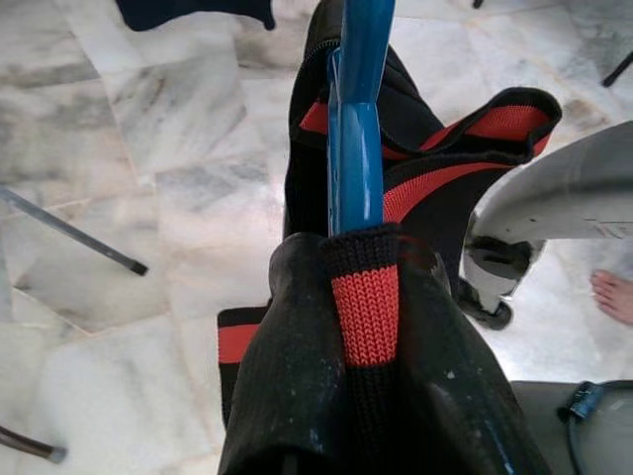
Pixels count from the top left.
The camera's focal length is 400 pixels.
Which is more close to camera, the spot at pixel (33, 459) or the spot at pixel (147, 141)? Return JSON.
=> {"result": "spot at pixel (33, 459)"}
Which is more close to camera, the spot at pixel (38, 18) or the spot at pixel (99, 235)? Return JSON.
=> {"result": "spot at pixel (99, 235)"}
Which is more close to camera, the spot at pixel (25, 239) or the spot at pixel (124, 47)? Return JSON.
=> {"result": "spot at pixel (25, 239)"}
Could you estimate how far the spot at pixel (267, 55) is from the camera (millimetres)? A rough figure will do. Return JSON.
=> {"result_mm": 1066}
